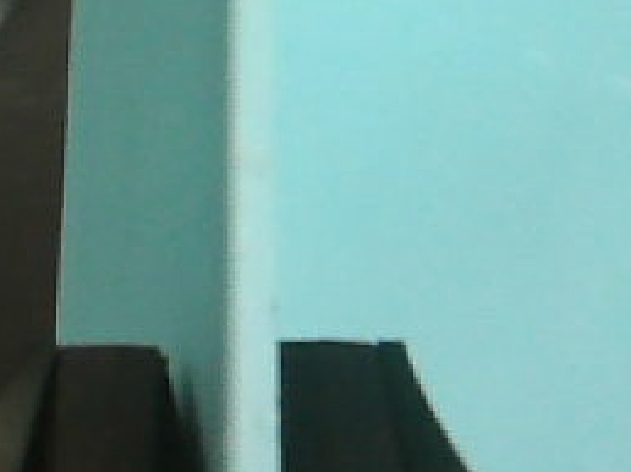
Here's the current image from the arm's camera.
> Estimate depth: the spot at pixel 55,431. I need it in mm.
approx. 100 millimetres
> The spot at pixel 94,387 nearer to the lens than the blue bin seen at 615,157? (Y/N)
Y
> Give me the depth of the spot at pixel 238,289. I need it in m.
approx. 0.100 metres
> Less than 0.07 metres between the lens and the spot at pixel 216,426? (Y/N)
N
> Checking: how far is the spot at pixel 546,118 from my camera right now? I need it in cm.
approx. 24.2 centimetres
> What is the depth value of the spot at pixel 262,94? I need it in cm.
approx. 10.7 centimetres
